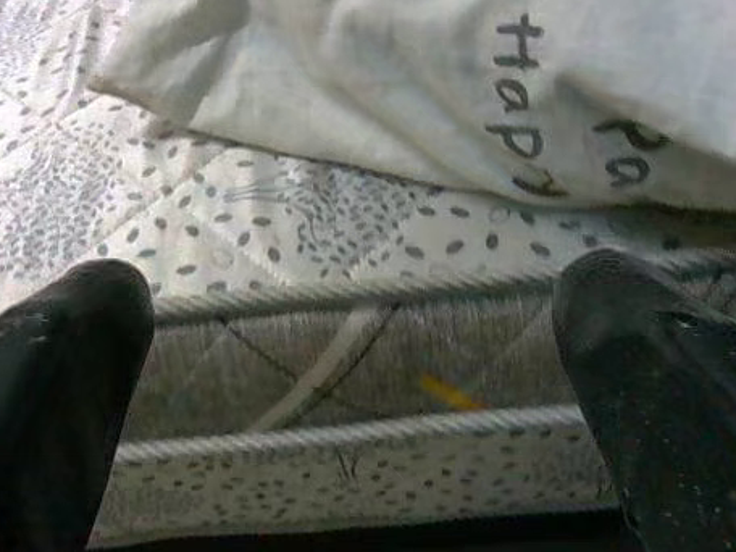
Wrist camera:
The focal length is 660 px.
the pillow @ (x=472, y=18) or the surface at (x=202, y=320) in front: The pillow @ (x=472, y=18)
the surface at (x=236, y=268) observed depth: 11 in
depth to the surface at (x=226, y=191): 12 in
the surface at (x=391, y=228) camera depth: 11 in
